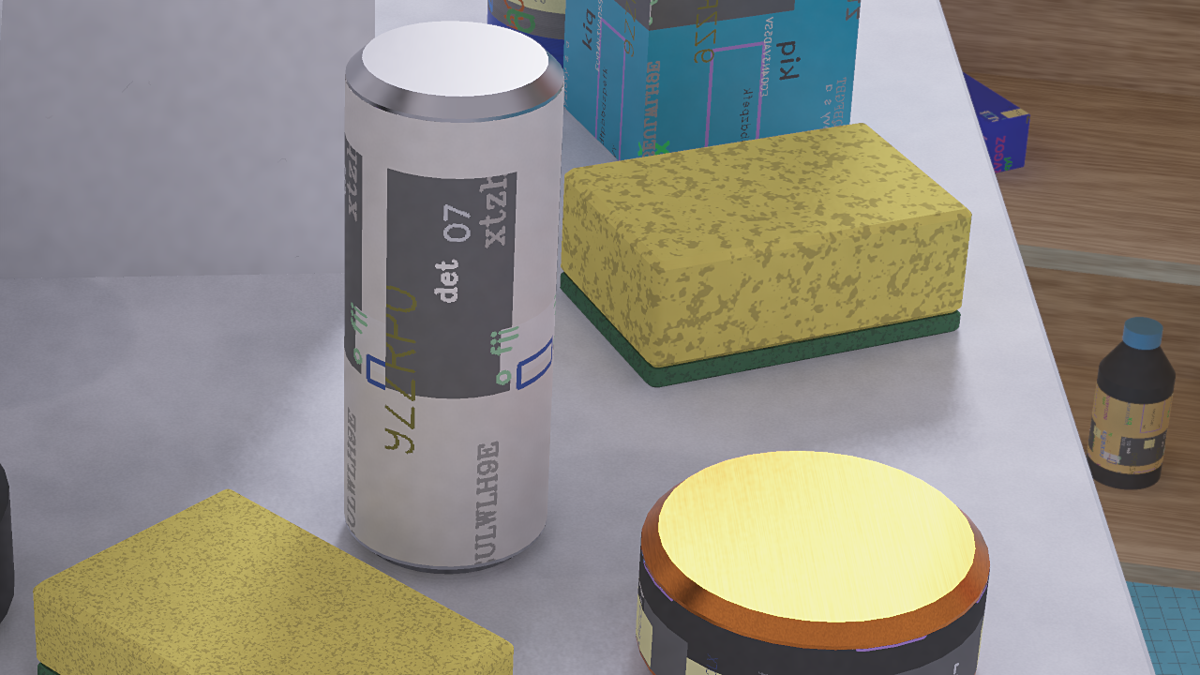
How distant is point 1051,273 from the can @ 450,292?
A) 424.4 cm B) 188.1 cm C) 125.2 cm D) 282.5 cm
Answer: B
What's the depth of the can @ 450,292 in this frame?
A) 73.8 cm B) 151.0 cm C) 308.8 cm D) 36.1 cm
Answer: A
What's the range from the camera to point 846,587?
A) 24.1 cm B) 72.1 cm C) 41.7 cm
Answer: B
Please determine how far apart point 291,203 and the sponge @ 762,252 are.
A) 7.0 cm B) 14.7 cm C) 10.1 cm D) 21.3 cm
Answer: B
Point 996,244 to point 815,266, how far?
A) 41.2 cm B) 21.0 cm C) 10.7 cm
Answer: C
what is distance of the sponge @ 762,252 to the camera
A) 59.1 cm B) 86.3 cm C) 40.4 cm D) 27.7 cm
Answer: B
Estimate the depth separation of point 996,244 relative to point 194,594.
A) 48.3 cm B) 6.1 cm C) 24.2 cm D) 12.1 cm
Answer: C
Let me know whether point 815,266 is farther from the camera than 40 cm.
A) No B) Yes
Answer: B
